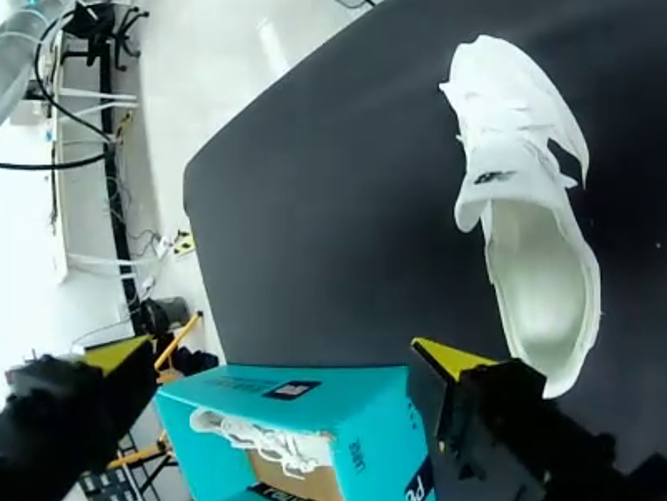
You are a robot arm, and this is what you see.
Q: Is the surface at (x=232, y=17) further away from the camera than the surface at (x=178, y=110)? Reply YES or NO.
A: NO
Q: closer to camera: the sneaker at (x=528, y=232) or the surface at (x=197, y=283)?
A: sneaker at (x=528, y=232)
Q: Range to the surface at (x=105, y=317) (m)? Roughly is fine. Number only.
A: 2.5
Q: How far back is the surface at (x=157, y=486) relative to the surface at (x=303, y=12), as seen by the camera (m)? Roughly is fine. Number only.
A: 1.0
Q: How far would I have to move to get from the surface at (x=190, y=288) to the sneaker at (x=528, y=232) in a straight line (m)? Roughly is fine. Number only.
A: 2.2
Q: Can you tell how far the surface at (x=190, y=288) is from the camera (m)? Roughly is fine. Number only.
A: 2.2
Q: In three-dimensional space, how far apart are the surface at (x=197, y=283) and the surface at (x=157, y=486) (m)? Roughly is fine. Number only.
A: 2.1
